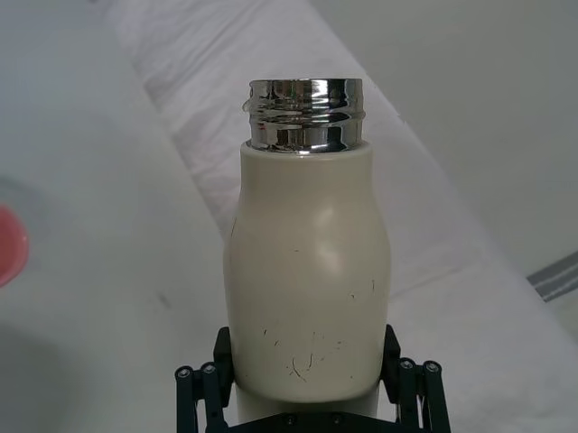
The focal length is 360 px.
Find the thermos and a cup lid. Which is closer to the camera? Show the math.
Thermos: at (307, 280), depth ≈ 12.3 cm
Cup lid: at (8, 245), depth ≈ 20.2 cm
Depths: 12.3 < 20.2
Closer: thermos
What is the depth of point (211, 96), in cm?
64.3
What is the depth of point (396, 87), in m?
0.76
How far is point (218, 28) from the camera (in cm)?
64.5
